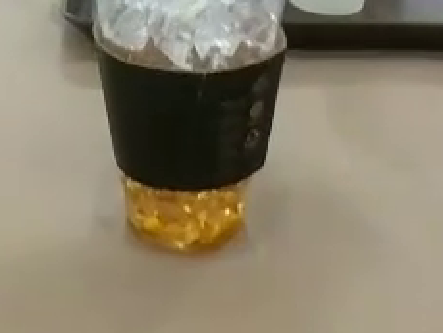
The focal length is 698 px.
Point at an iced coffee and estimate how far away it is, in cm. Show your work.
Position in the image: (189, 62)
Edges: (92, 13), (284, 56)
Span in the image = sqrt((284 - 92)**2 + (56 - 13)**2) = 197 px
Real span ~ 7.4 cm
Distance from the camera = focal length * real span / span in the image = 698 * 7.4 / 197 = 26.2 cm
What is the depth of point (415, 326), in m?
0.276
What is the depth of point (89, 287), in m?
0.291
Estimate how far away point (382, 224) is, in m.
0.330
